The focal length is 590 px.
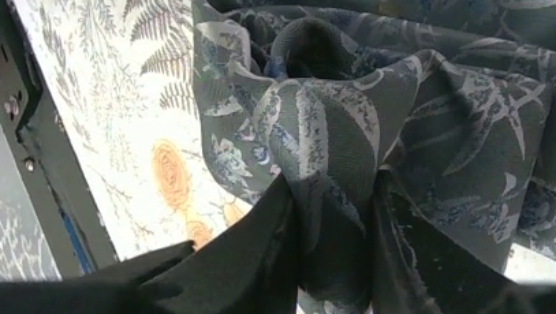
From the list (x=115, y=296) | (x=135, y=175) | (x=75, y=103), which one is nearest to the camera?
(x=115, y=296)

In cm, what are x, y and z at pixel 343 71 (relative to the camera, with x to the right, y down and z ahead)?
(1.7, -2.2, 14.8)

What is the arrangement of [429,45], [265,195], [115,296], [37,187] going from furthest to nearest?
[37,187]
[429,45]
[265,195]
[115,296]

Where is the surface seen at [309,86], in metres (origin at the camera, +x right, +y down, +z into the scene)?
(0.006, -0.014, 0.114)

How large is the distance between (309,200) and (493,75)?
54 millimetres

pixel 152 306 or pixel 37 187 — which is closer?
pixel 152 306

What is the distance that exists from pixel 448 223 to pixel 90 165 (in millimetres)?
317

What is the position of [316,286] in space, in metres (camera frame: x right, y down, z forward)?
(0.008, 0.026, 0.124)

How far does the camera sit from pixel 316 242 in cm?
12.0

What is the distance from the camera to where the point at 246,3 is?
17.3cm

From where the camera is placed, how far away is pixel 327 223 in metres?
0.119

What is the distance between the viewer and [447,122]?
131 millimetres

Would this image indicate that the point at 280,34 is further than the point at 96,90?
No

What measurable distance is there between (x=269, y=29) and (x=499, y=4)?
0.060 meters

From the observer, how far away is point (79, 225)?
0.450 metres

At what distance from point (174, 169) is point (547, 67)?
22.3 centimetres

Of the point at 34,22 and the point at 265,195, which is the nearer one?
the point at 265,195

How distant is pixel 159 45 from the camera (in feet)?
0.975

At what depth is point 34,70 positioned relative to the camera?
44.3 cm

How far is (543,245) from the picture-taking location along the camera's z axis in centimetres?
15.3

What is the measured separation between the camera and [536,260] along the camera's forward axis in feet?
0.541

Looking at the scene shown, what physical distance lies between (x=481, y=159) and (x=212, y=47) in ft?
0.240

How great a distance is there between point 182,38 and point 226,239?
0.198m
